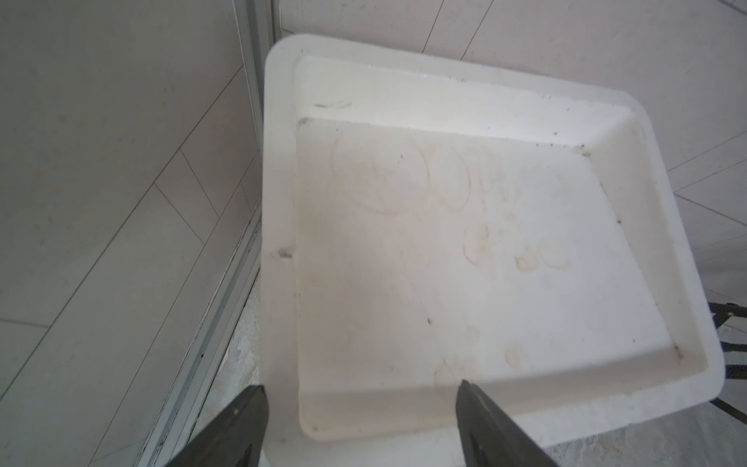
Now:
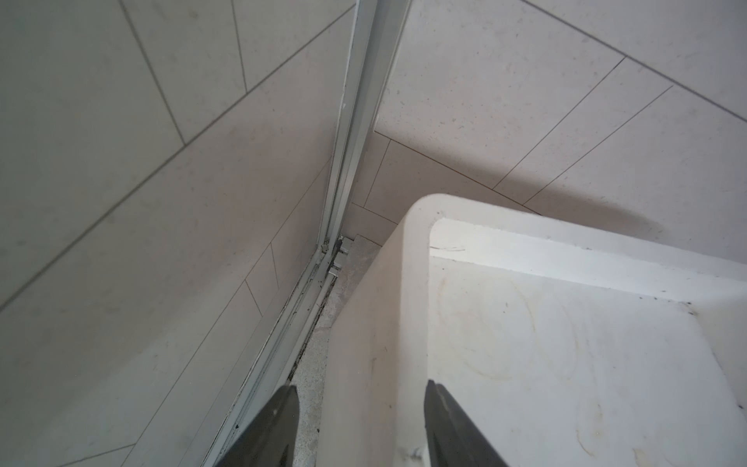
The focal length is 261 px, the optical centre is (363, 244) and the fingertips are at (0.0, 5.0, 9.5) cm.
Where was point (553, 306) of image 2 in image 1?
[449, 155]
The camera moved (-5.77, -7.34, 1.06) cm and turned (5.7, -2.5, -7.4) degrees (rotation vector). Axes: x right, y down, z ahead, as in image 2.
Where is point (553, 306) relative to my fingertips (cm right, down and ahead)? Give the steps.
Same point in image 1: (449, 155)
Lens distortion: small, but non-square pixels can throw off triangulation
Depth ≈ 16.5 cm
Right of the camera ≈ 12.1 cm
Down from the camera ≈ 3.7 cm
From the fingertips = (right, down, depth) - fingertips = (12.1, 3.7, 16.5) - (0.0, 5.0, 9.5) = (12.1, -1.3, 7.0) cm
Would closing now pinch that exact spot? no
